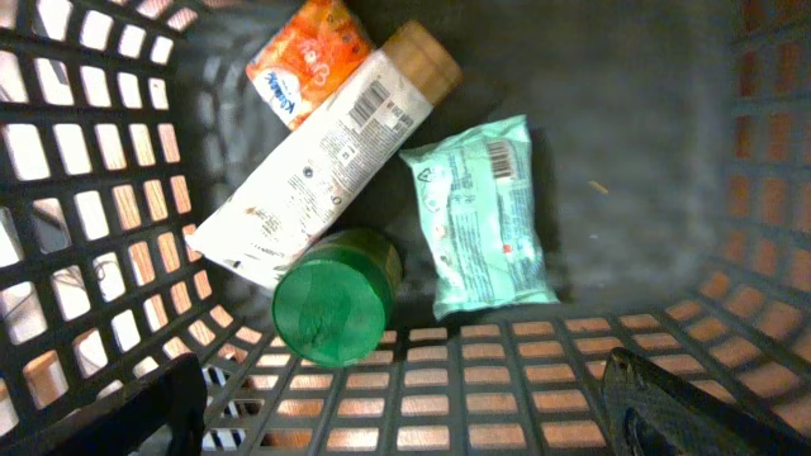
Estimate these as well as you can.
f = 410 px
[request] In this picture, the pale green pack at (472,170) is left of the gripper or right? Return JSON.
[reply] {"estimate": "right"}
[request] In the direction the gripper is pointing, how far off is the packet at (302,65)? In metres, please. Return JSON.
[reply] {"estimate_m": 0.201}
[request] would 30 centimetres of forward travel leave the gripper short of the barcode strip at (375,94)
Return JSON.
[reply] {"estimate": false}
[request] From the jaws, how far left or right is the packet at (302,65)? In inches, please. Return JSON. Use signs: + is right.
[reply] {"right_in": -2.5}
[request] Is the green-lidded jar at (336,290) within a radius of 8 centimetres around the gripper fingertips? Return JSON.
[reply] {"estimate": false}
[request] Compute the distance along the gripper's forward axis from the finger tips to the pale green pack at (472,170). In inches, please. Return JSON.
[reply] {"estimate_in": 6.8}
